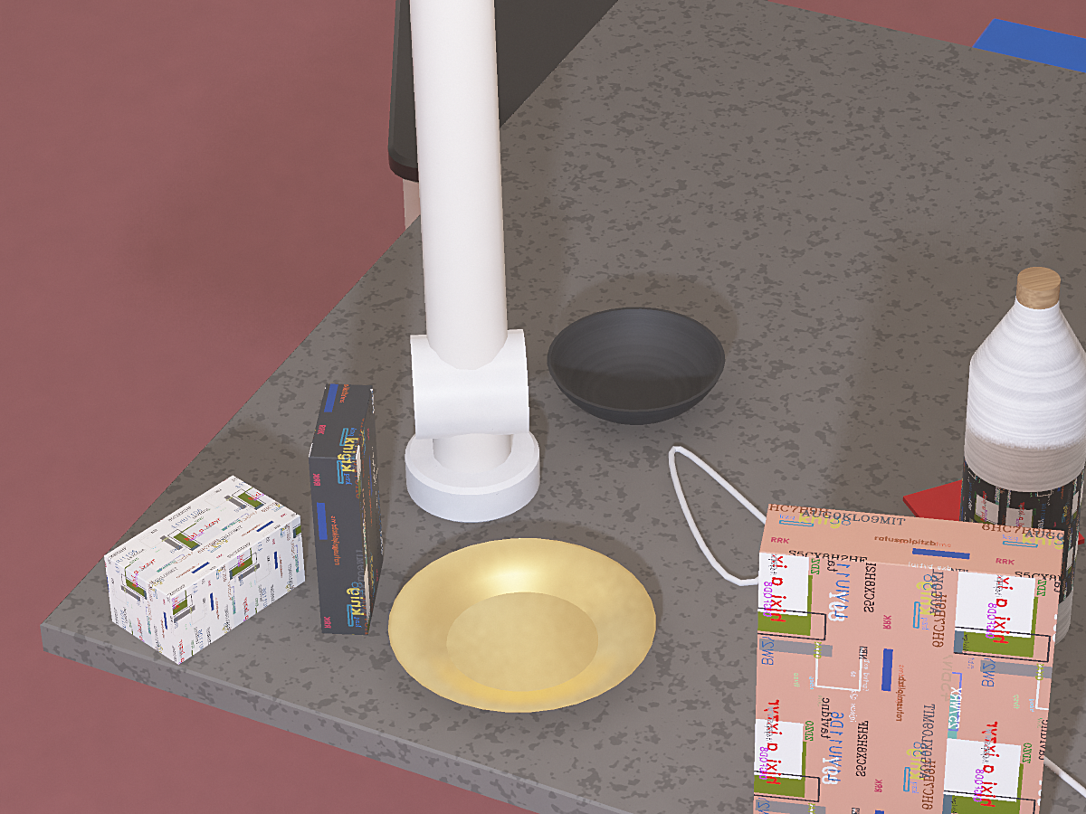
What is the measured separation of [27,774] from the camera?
3.678 meters

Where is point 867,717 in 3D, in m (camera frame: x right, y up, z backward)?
(0.220, -0.211, -2.328)

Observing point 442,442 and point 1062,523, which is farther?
point 442,442

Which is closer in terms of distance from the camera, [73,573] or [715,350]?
[715,350]

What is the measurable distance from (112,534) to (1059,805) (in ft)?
5.901

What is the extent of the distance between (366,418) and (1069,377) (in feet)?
1.688

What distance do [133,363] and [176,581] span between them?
1.752m

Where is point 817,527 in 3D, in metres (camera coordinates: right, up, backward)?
(0.182, -0.080, -2.277)

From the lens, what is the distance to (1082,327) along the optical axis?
9.498ft

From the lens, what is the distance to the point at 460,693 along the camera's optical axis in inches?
99.07

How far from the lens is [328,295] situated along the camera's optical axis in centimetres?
438.3

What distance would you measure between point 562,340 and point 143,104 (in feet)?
6.705

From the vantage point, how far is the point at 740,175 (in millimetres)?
3092

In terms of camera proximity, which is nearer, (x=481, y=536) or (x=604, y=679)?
(x=604, y=679)

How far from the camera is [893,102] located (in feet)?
10.455

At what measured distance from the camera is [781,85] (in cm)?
321.5

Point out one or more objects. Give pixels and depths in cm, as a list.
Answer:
- plate (521, 625): 259.5 cm
- bottle (1029, 425): 243.4 cm

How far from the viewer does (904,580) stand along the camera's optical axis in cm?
225.1
